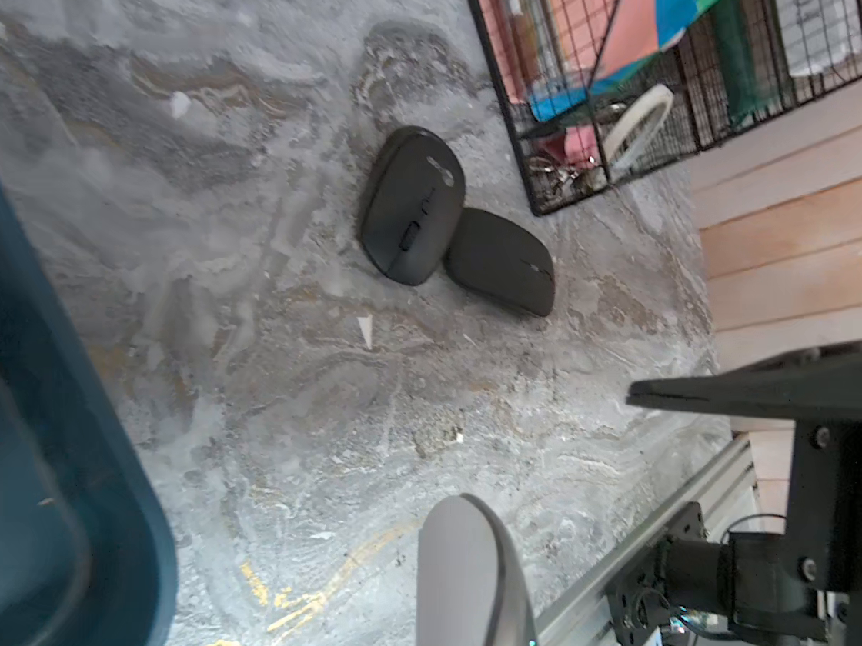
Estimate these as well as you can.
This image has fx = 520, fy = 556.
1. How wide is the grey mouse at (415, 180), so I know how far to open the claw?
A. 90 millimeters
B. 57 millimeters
B
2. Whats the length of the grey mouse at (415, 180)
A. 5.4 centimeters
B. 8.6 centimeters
B
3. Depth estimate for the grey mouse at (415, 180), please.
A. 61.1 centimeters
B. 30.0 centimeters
B
